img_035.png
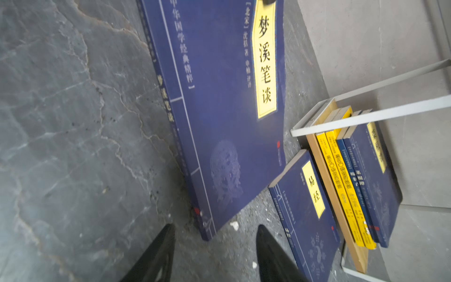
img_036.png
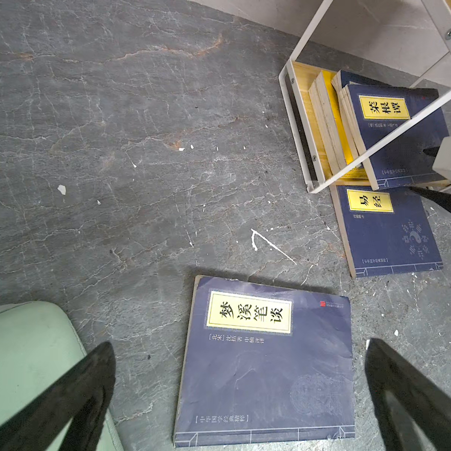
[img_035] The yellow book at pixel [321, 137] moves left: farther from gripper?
no
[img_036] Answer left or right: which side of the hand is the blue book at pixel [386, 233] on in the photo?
right
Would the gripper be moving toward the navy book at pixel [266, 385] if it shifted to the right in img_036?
yes
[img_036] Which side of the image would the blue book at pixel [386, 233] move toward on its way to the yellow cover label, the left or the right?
left
